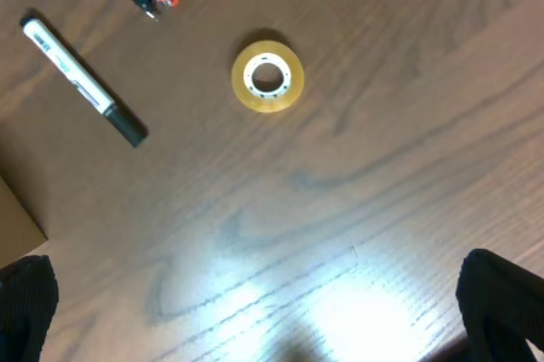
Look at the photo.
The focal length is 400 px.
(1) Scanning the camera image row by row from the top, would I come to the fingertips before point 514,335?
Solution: Yes.
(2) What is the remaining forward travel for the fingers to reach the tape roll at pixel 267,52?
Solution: 0.234m ahead.
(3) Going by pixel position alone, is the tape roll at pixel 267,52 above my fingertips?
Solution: Yes.
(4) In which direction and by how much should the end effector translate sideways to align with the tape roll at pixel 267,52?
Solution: Around 0.015m right.
